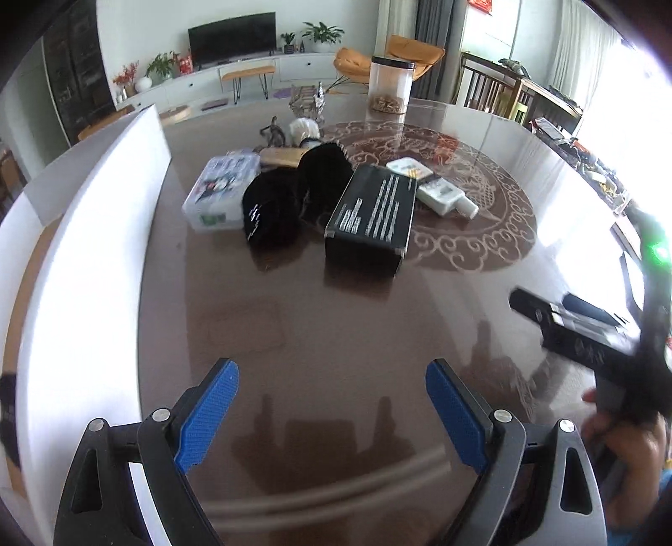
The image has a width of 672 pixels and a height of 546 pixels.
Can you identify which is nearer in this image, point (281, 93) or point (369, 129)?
point (369, 129)

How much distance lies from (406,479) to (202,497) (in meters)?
0.133

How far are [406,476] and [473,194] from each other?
31.5cm

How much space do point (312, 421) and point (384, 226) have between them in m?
0.144

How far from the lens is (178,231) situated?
23.0 cm

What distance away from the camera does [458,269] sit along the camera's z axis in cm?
21.4

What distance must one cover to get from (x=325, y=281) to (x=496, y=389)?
160 millimetres

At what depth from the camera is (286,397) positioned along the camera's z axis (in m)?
0.155

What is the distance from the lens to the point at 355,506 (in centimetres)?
11.8

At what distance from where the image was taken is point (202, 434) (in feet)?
0.235

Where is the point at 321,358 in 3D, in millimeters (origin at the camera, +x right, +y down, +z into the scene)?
(-6, 45, 170)

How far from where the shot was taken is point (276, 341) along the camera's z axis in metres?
0.175

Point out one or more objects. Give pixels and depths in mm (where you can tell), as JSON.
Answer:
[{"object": "clear jar", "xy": [391, 86]}, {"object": "round brown table", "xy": [336, 319], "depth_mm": 185}, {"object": "black cap", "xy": [273, 210], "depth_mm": 193}, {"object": "clear plastic case", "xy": [221, 189]}, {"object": "white packet", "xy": [410, 168], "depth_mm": 266}, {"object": "white bottle", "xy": [445, 195], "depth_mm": 241}]

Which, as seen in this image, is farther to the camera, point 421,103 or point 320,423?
point 421,103

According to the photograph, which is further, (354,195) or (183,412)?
(354,195)

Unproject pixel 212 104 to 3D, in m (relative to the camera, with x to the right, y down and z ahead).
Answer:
(-1.168, -1.866, 1.882)

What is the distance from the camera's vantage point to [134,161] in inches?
7.43

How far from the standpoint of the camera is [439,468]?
5.09 inches
